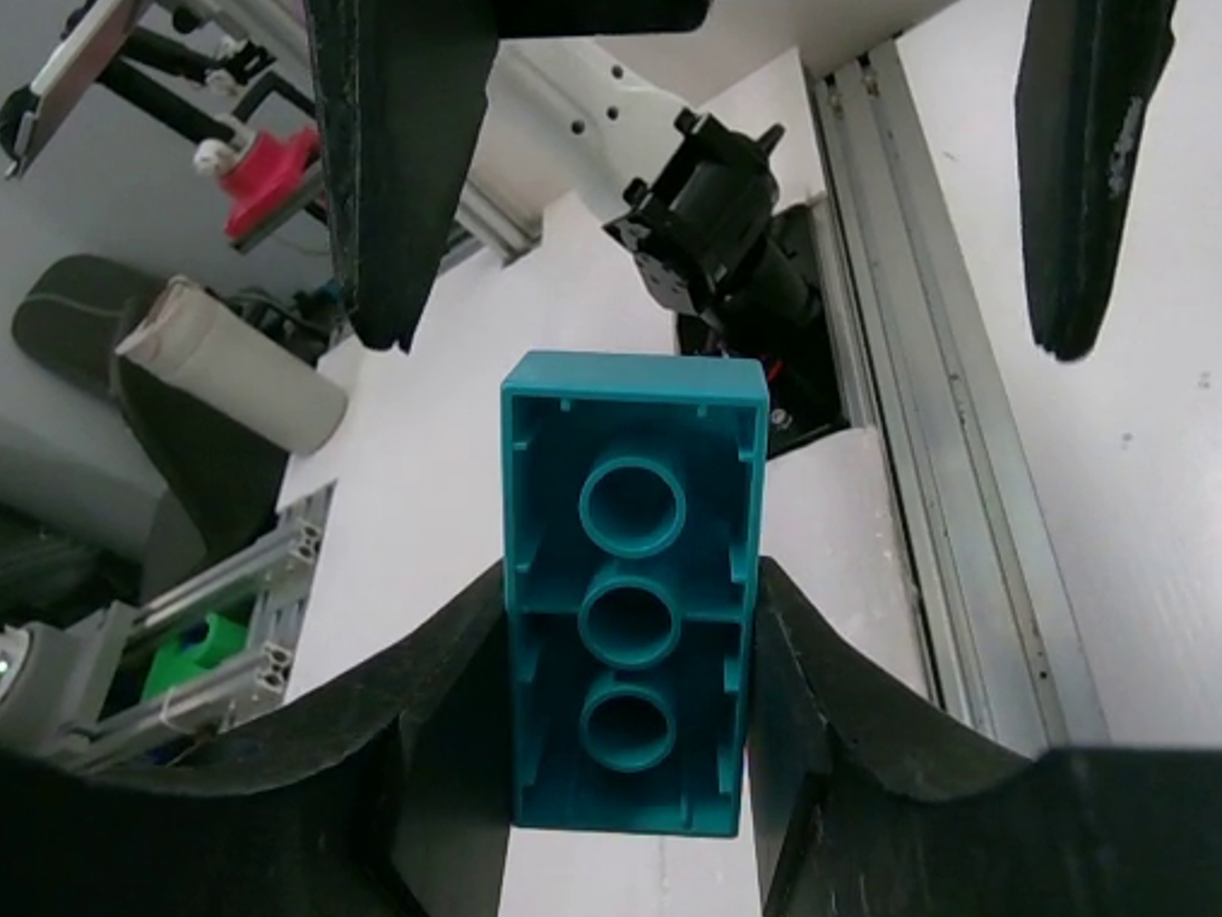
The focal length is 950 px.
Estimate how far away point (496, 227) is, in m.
0.857
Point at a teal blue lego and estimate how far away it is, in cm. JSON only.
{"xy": [633, 453], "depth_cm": 11.3}
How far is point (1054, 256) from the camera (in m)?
0.111
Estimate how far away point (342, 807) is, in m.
0.065
